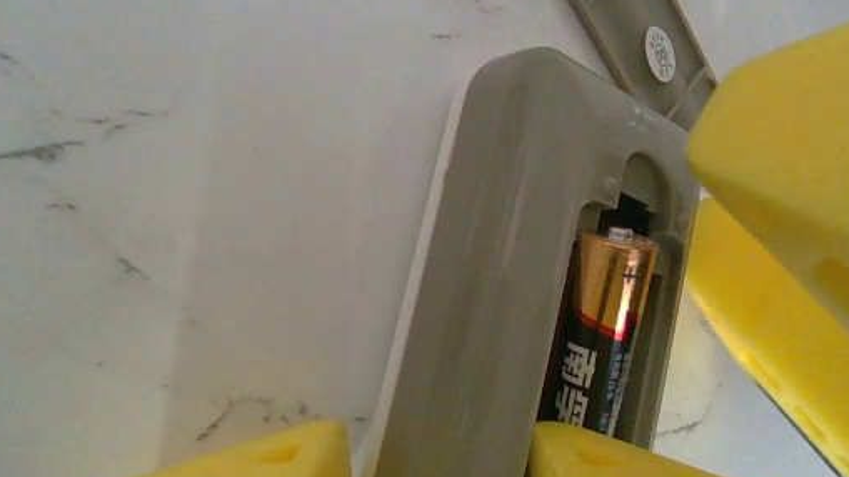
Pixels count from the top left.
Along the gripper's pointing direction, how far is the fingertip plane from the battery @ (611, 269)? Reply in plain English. Estimated 1.2cm.
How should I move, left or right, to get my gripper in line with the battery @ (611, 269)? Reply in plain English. The battery @ (611, 269)? right.
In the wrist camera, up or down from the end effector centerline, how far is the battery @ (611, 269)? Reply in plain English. About 2.4cm up.
